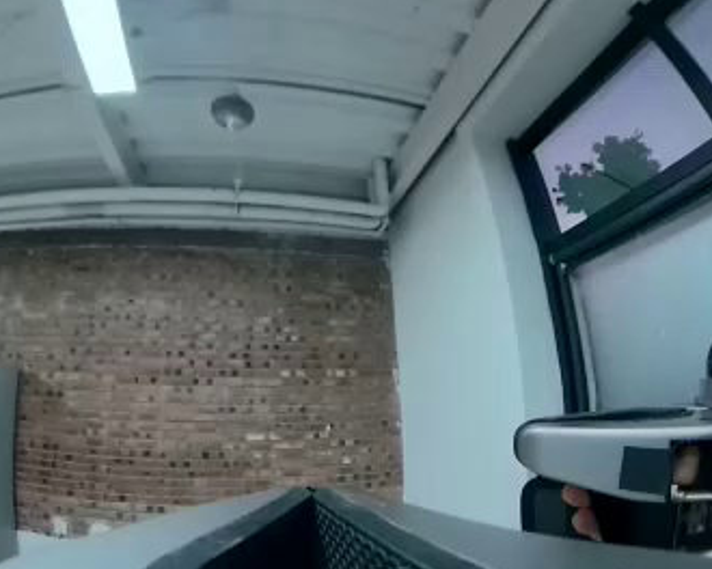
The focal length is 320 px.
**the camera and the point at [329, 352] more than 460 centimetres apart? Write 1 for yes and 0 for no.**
0

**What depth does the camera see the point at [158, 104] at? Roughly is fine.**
About 152 centimetres

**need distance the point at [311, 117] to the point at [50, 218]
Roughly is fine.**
About 181 centimetres

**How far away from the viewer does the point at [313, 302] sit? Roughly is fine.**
About 221 centimetres

